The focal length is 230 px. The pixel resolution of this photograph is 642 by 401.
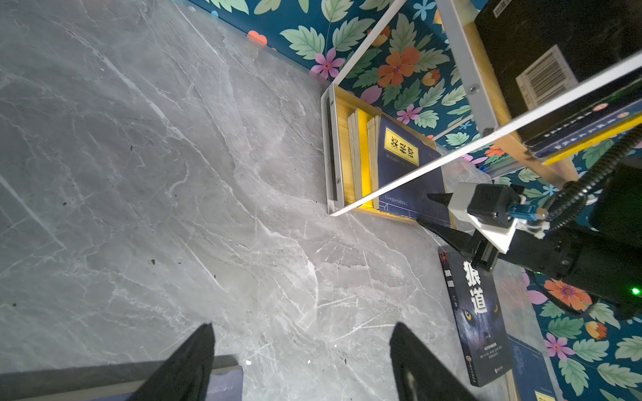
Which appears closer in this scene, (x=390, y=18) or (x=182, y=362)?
(x=182, y=362)

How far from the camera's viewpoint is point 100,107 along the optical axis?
0.676ft

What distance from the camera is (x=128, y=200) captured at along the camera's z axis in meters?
0.196

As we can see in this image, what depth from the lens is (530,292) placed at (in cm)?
73.0

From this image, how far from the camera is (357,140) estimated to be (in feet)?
1.122

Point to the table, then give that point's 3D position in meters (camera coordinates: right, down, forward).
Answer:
[130, 175], at (-0.178, -0.022, 0.203)

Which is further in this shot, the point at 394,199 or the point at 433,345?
the point at 433,345

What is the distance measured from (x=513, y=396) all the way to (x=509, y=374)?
0.033 meters

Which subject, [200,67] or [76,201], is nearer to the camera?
[76,201]

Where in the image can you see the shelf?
(332, 146)

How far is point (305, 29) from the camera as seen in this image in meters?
0.383

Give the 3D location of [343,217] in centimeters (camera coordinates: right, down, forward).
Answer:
(3.2, 2.5, 34.9)

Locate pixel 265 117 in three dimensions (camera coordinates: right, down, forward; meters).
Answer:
(-0.079, -0.109, 0.321)

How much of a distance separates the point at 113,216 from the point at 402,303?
380mm

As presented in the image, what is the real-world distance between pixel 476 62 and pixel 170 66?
0.311 m

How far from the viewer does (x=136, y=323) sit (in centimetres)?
17.4

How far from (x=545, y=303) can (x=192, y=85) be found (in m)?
0.992

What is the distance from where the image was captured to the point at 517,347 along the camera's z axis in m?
0.523

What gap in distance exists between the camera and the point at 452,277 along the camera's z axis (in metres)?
0.448
